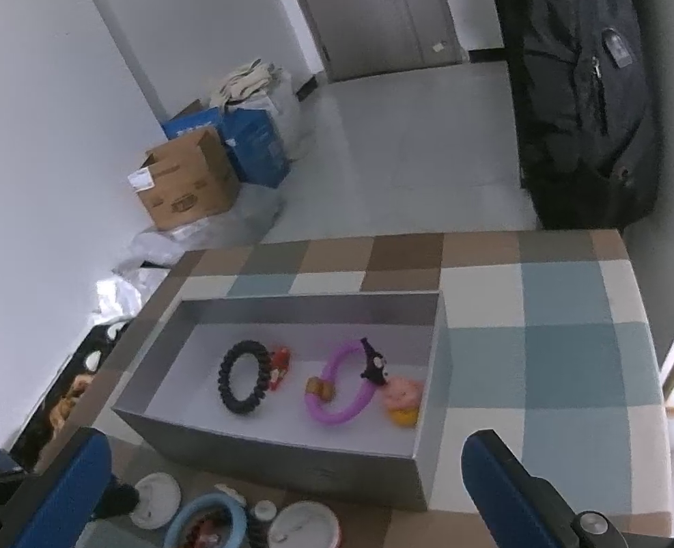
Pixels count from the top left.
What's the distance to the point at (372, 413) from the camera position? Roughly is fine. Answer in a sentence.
Measured from the camera, the point at (372, 413) is 241 millimeters away.
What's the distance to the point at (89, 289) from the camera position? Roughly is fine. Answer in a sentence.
Measured from the camera, the point at (89, 289) is 1060 millimeters away.
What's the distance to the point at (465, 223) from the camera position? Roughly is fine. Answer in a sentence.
Measured from the camera, the point at (465, 223) is 1062 millimeters away.
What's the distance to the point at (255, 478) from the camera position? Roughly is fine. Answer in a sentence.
Measured from the camera, the point at (255, 478) is 217 millimeters away.
